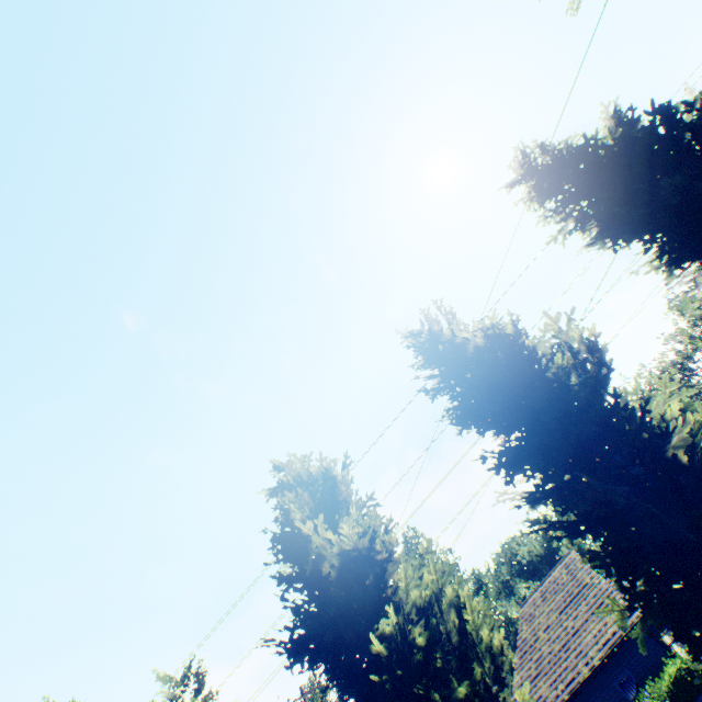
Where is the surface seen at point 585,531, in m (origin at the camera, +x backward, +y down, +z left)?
(-5.65, 2.91, -3.77)

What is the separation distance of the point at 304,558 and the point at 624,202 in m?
10.4

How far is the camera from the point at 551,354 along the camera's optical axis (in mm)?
6816

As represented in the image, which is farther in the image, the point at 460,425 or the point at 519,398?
the point at 460,425

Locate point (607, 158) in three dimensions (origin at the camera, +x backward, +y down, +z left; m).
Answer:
(-7.75, -4.25, -5.66)

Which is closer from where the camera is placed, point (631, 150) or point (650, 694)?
point (631, 150)

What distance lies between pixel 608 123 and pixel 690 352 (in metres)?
55.4

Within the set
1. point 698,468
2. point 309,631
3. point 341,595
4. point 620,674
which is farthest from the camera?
point 620,674

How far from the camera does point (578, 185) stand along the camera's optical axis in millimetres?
8484

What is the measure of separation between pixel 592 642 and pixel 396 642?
854 inches

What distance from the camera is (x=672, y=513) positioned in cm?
513

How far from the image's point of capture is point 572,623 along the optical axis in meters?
21.4

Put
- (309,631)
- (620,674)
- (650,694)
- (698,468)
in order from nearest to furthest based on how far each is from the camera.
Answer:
(698,468), (309,631), (650,694), (620,674)

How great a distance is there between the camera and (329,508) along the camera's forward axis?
353 inches

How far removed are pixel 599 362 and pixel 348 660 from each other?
24.5 ft

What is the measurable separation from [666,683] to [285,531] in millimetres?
20673

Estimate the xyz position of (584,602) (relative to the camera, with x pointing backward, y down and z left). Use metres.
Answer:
(-21.72, 15.58, -14.42)

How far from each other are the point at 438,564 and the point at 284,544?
11.5 ft

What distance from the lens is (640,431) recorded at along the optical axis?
5129 mm

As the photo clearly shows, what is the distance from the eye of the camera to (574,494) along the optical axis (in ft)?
20.0

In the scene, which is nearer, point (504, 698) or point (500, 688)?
point (504, 698)

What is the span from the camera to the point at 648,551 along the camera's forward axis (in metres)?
5.36

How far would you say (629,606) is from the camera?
5.61m
